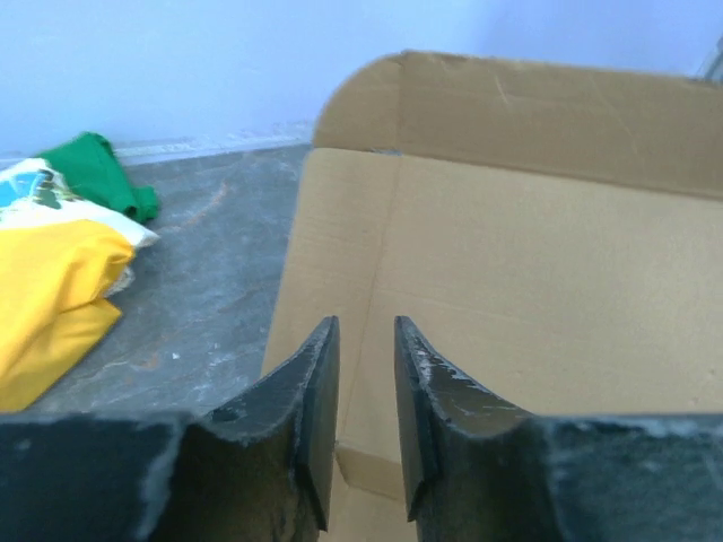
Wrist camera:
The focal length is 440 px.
Point (650, 36) — depth? Use a full sentence.
Relative to the camera, point (650, 36) sits at a depth of 629 mm.
depth from camera for point (429, 490)
Use a full sentence.
The z-distance from the camera to point (429, 490) is 66 mm.
Tell me the distance from the viewpoint to point (406, 155). Use a full sentence.
From the viewpoint of this photo, point (406, 155) is 239 mm away.
